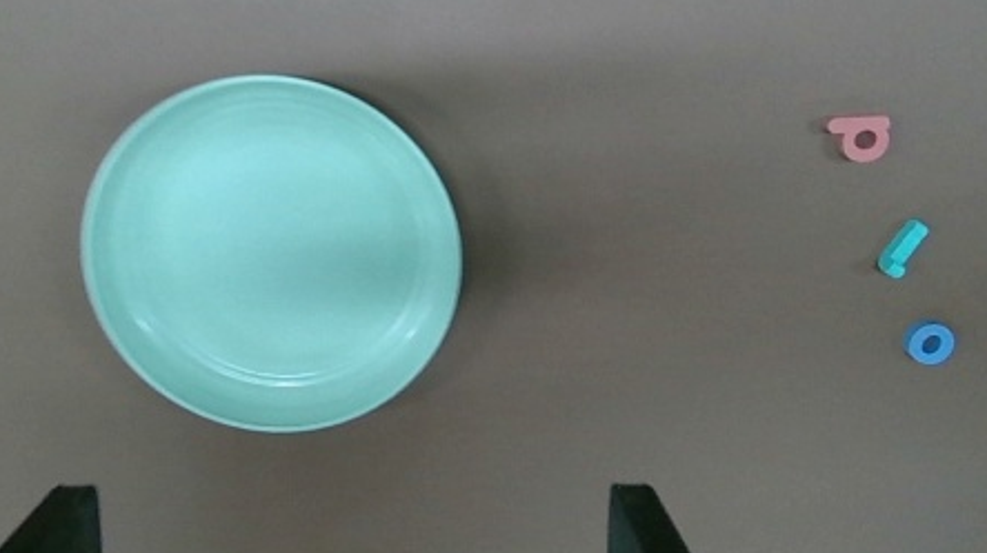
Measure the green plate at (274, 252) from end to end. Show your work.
Physical size ≈ 19.9 cm
Opposite edges: (83, 253), (461, 253)
Size in pixels = 461 - 83 = 378 px
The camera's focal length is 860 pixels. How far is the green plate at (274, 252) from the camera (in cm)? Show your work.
Depth = focal length · physical size / size in pixels = 860 · 19.9 / 378 = 45.3 cm
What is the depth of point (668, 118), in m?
0.455
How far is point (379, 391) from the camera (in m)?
0.474
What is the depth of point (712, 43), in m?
0.445
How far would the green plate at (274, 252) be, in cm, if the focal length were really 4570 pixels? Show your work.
Depth = focal length · physical size / size in pixels = 4570 · 19.9 / 378 = 240.6 cm
